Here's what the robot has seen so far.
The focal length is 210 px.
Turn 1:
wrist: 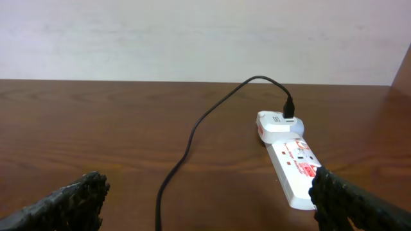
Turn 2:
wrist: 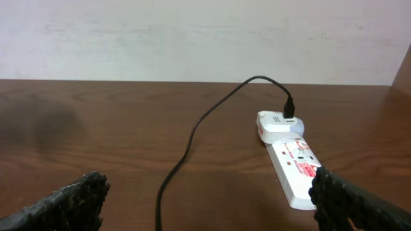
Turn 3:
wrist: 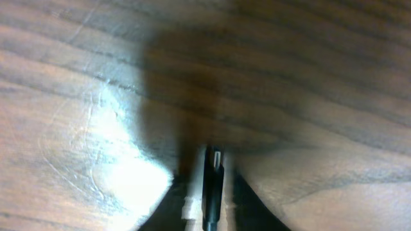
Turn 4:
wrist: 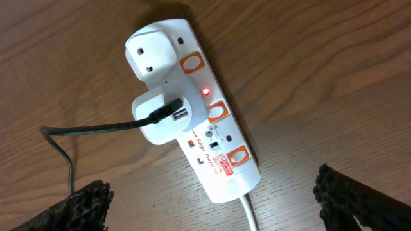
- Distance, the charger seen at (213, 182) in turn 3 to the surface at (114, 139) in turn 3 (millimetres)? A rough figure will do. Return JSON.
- {"answer_mm": 44}
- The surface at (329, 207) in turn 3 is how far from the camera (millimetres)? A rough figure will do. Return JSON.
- {"answer_mm": 104}
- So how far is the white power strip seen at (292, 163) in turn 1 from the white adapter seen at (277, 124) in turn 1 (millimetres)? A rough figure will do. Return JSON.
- {"answer_mm": 67}
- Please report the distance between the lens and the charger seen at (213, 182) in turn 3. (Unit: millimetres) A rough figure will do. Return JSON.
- {"answer_mm": 83}
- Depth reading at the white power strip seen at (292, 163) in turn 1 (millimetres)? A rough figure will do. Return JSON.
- {"answer_mm": 291}
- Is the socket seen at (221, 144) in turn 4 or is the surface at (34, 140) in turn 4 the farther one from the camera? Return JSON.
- {"answer": "surface at (34, 140) in turn 4"}
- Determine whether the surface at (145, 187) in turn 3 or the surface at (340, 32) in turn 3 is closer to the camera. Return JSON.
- {"answer": "surface at (340, 32) in turn 3"}
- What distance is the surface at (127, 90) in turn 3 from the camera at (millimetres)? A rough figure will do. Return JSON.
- {"answer_mm": 76}
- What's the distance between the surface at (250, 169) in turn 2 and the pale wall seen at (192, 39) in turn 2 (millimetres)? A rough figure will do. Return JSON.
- {"answer_mm": 386}
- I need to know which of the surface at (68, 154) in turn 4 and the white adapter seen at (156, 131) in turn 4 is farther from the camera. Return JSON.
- {"answer": "surface at (68, 154) in turn 4"}
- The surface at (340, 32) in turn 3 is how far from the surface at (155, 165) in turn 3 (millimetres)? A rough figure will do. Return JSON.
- {"answer_mm": 86}
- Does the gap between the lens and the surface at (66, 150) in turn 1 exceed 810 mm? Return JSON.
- {"answer": false}
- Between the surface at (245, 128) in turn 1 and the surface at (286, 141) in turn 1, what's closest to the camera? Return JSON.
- {"answer": "surface at (286, 141) in turn 1"}
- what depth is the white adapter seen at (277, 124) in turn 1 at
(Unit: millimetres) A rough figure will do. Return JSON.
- {"answer_mm": 331}
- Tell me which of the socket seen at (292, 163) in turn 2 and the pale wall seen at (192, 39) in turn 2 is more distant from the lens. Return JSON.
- {"answer": "pale wall"}
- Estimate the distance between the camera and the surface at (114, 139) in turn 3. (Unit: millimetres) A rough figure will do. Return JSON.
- {"answer_mm": 85}
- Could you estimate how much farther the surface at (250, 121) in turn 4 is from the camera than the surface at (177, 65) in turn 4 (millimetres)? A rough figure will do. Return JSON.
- {"answer_mm": 35}
